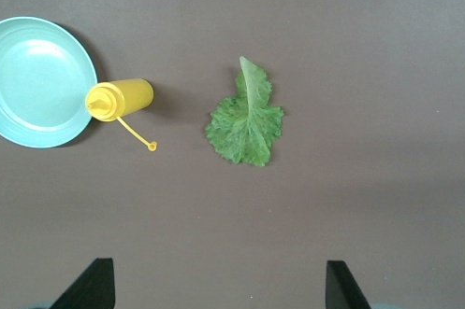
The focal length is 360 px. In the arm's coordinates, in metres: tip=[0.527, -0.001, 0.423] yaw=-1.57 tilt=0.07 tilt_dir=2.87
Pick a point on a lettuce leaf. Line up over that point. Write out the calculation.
Lettuce leaf: pixel (243, 129)
Going straight down, the gripper lands at: (242, 127)
Error right in the picture ≈ 0.001 m
Error up in the picture ≈ -0.003 m
Picture right, in the arm's axes = (cos(yaw), sin(yaw)) = (cos(-1.57), sin(-1.57)) = (0.001, -1.000)
Picture up, in the arm's axes = (-sin(yaw), cos(yaw)) = (1.000, 0.001)
Move = error right · picture right + error up · picture up = 0.001 · (0.001, -1.000) + (-0.003) · (1.000, 0.001) = (-0.003, -0.001) m
Target = tip + move = (0.527, -0.001) + (-0.003, -0.001) = (0.524, -0.002) m
Length of the move = √((-0.003)² + (-0.001)²) = 0.003 m
Already lined up (within 0.02 m)? 0.003 < 0.02, so yes
